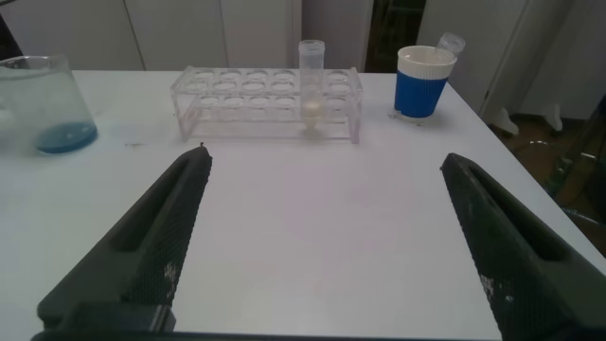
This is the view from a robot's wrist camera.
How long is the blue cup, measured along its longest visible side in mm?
about 104 millimeters
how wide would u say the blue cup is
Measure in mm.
about 63 millimeters
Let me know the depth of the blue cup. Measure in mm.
about 436 millimeters
